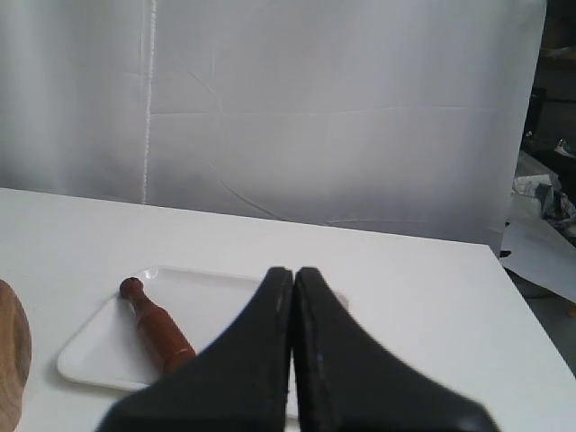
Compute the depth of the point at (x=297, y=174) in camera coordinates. 808mm
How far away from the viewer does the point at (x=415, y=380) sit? 65mm
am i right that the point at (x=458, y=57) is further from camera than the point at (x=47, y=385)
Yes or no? Yes
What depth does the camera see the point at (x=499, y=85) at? 726mm
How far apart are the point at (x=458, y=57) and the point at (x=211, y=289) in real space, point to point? 532mm
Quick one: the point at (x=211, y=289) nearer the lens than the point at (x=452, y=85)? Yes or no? Yes
